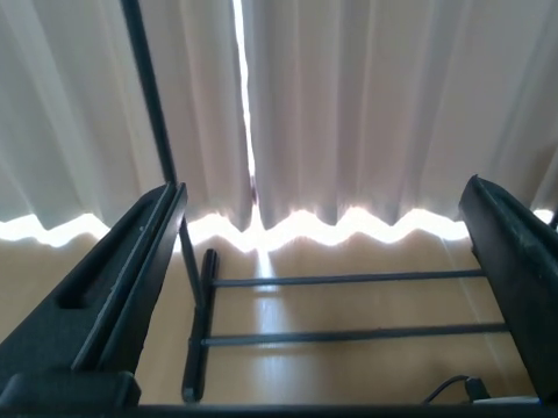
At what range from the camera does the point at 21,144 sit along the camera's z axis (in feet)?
3.29

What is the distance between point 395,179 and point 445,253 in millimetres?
259

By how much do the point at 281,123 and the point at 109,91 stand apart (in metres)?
0.40

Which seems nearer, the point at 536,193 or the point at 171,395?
the point at 171,395

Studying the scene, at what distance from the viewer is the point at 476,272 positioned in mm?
988

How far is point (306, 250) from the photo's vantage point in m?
1.09

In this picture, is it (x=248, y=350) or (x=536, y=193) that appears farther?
(x=536, y=193)

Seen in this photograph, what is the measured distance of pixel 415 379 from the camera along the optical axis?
78.8cm

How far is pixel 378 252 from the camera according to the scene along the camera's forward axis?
1075mm

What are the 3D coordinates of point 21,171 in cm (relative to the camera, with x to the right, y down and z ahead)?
(-68.7, -10.1, 104.6)

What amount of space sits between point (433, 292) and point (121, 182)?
878 millimetres

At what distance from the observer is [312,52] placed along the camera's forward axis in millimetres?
823

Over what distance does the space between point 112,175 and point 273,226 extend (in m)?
0.46

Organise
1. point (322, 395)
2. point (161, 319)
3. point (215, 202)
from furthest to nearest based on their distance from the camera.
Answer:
point (215, 202) > point (161, 319) > point (322, 395)

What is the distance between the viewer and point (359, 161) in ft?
3.34

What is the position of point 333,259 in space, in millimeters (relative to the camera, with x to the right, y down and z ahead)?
(151, 138, 1058)

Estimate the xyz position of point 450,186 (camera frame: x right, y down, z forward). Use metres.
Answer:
(0.477, -0.065, 1.043)

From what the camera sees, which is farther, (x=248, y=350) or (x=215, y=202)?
(x=215, y=202)

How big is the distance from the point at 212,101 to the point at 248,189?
25.4 centimetres

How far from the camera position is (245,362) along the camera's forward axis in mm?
836

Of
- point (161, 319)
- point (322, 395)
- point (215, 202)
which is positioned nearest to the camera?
point (322, 395)

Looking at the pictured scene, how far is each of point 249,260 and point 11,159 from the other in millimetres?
674

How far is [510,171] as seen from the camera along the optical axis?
100.7 centimetres
